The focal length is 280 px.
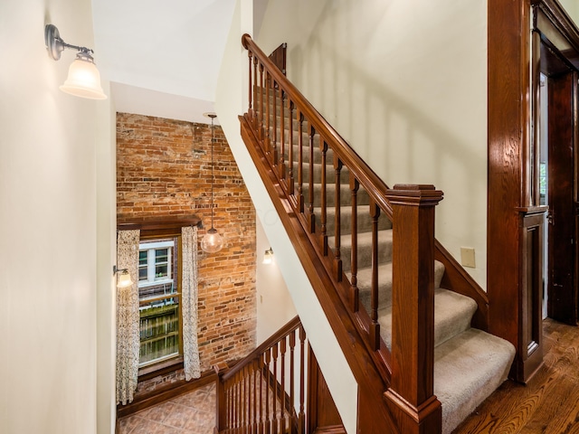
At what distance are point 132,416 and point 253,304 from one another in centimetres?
225

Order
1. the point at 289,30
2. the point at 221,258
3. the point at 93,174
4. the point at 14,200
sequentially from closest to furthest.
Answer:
the point at 14,200
the point at 93,174
the point at 289,30
the point at 221,258

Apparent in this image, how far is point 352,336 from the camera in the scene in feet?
4.27

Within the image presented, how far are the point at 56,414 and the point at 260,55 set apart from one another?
7.46ft

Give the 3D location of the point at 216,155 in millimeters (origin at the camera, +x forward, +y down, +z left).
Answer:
(4543, -988, 1178)

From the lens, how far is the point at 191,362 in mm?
4348

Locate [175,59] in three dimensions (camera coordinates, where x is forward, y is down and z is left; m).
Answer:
(2.69, -1.51, 1.10)

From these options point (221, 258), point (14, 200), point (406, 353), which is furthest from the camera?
point (221, 258)

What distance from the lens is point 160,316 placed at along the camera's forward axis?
4.59m

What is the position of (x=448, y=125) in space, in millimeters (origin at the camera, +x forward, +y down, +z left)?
(1953, -638, -1104)

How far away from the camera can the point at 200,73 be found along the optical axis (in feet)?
9.26

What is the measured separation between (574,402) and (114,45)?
390 cm

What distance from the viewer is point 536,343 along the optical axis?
165cm

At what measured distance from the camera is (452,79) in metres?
1.92

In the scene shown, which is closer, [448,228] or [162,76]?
[448,228]

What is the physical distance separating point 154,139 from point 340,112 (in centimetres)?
268

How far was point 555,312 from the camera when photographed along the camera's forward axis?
7.33 ft

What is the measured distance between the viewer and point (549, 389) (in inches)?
57.6

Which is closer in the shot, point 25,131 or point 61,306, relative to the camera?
point 25,131

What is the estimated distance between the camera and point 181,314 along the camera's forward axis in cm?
449

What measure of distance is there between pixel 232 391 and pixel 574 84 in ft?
13.3

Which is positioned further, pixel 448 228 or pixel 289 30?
pixel 289 30

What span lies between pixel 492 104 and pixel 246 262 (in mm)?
4054
